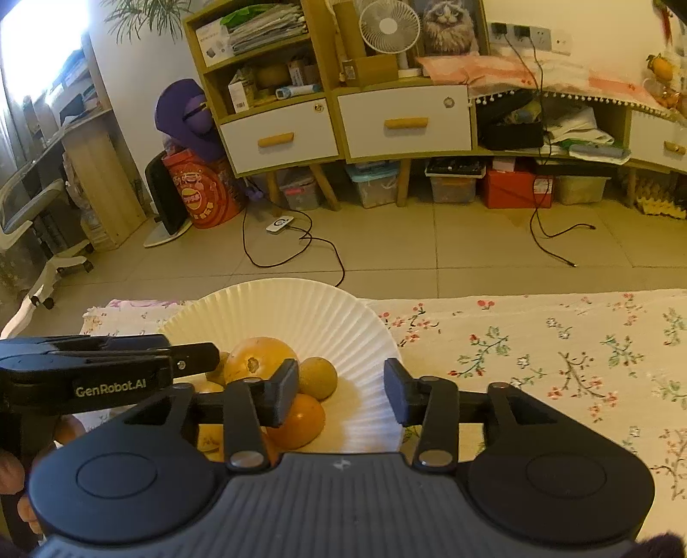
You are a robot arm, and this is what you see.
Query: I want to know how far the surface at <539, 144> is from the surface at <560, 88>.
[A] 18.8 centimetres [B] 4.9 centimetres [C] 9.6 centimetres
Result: [A]
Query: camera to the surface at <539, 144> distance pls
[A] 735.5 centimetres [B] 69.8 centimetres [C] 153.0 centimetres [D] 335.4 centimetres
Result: [B]
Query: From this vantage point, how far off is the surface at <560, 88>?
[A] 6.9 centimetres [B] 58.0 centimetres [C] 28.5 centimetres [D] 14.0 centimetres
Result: [B]
